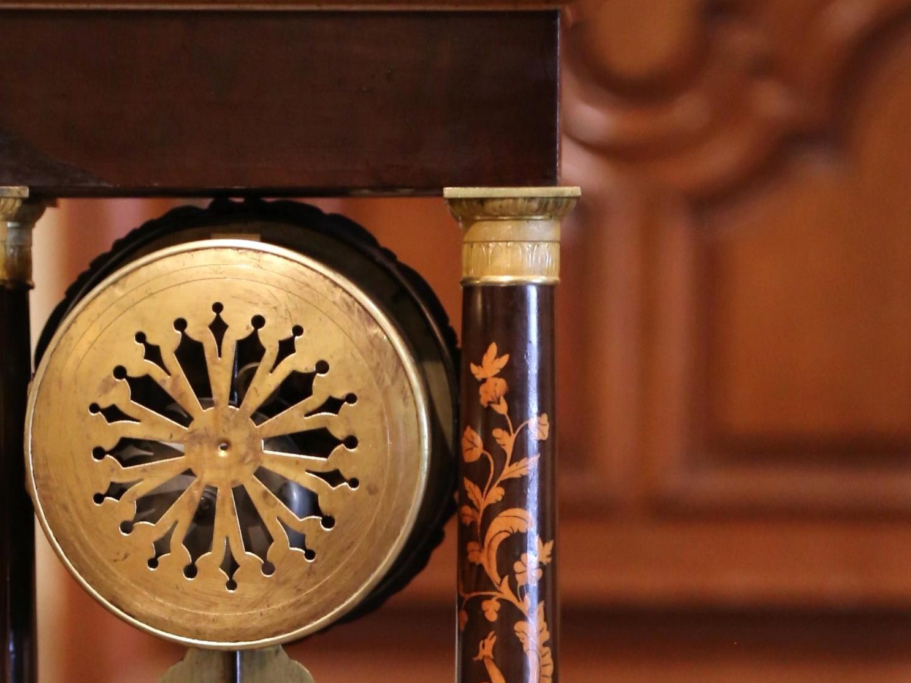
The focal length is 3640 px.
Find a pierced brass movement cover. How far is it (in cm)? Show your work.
Position in the image: (232, 443)
Endpoints: (100, 281), (360, 602)
Size in pixels = sqrt((360 - 100)^2 + (602 - 281)^2) = 413 px
Real size: about 12.0 cm
Distance from the camera = focal length * real size / size in pixels = 3640 * 12.0 / 413 = 105.8 cm
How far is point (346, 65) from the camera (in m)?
1.058
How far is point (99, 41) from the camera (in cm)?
106.5
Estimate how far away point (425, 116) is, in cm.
105.6
